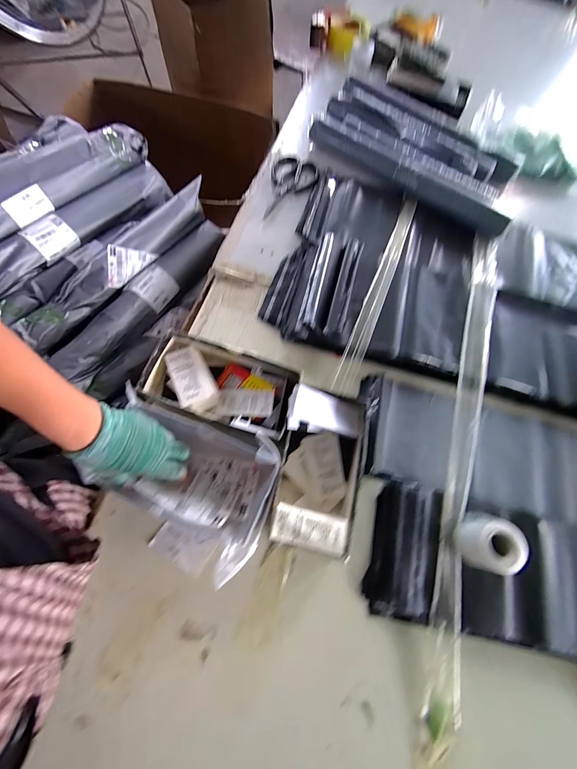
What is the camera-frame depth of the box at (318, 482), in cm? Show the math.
Opposite edges: (333, 395), (308, 551)
True span across the view ≈ 21.8 cm
Span in the image = √((333 - 308)² + (551 - 395)²) = 158 px
Focal length ≈ 300 px
Depth = focal length × true span / span in the image = 300 × 21.8 / 158 = 41.4 cm
